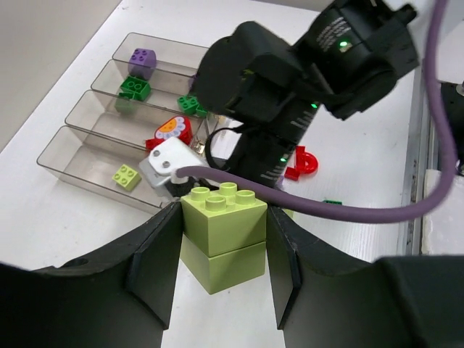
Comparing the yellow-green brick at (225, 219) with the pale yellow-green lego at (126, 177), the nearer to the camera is the yellow-green brick.
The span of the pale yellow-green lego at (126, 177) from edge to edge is 3.9 centimetres.
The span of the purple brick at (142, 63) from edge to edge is 5.3 centimetres.
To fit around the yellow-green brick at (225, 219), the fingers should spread 4.1 centimetres.
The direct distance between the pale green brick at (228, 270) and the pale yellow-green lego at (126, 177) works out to 37.6 centimetres.
